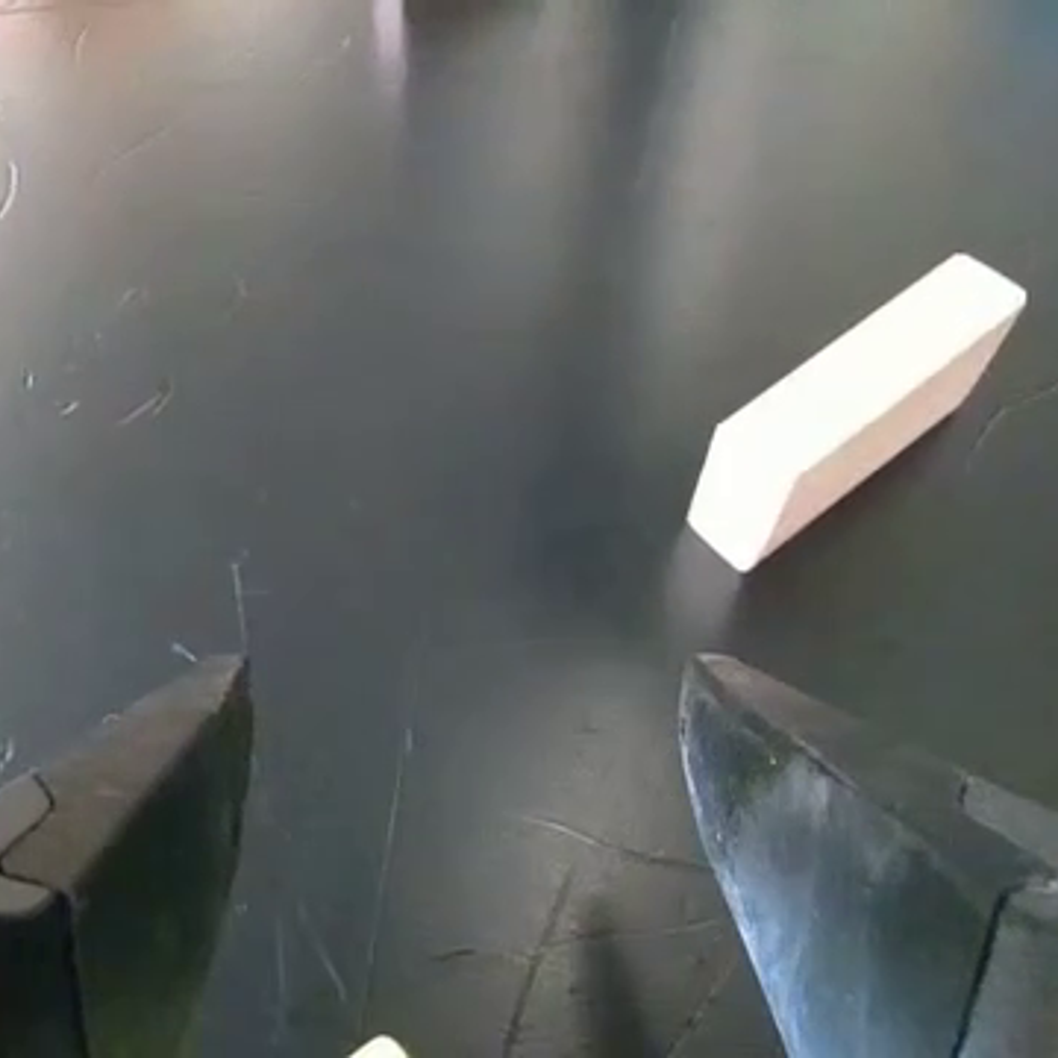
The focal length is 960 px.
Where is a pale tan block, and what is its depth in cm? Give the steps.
Pixel: (886, 383)
Edges: (695, 527), (1008, 283)
Size in the image = sqrt((1008 - 695)**2 + (527 - 283)**2) = 397 px
Real size ~ 6.6 cm
Depth = focal length * real size / size in the image = 960 * 6.6 / 397 = 16.0 cm
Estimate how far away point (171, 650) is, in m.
0.17
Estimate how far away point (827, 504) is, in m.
0.17
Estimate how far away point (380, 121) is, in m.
0.24
